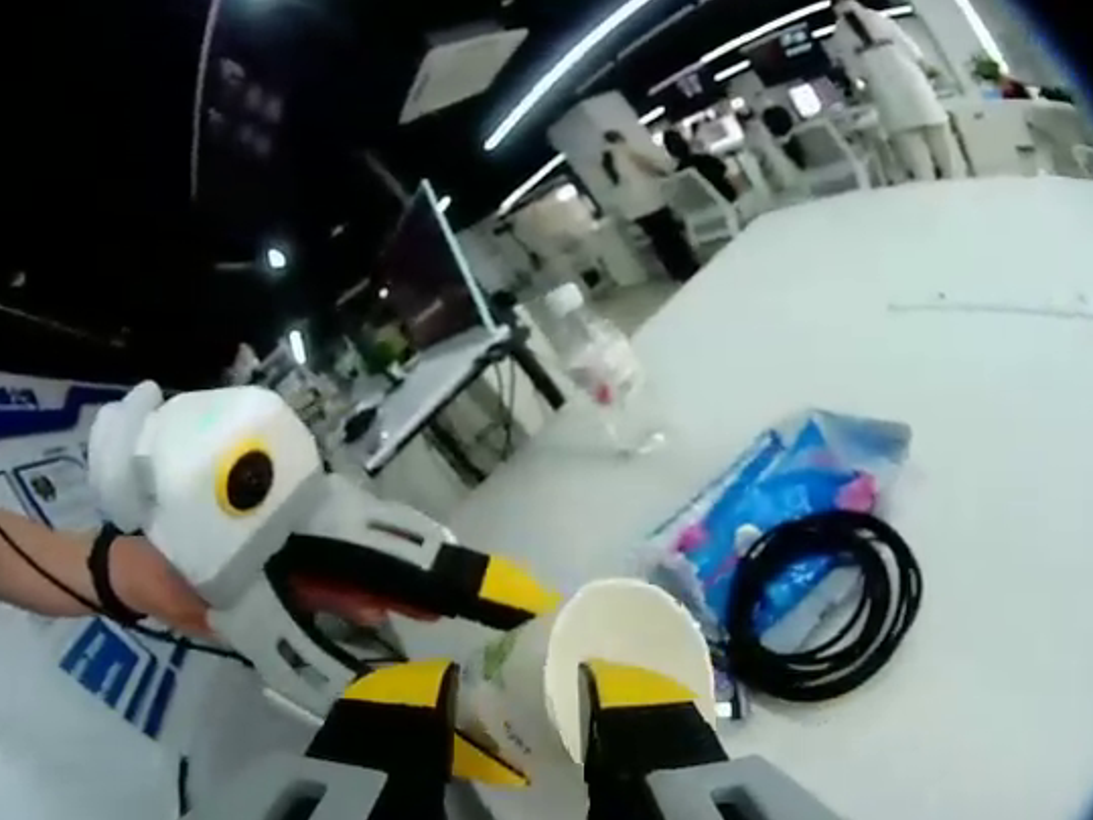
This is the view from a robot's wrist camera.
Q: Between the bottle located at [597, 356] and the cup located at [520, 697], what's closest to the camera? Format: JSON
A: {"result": "cup"}
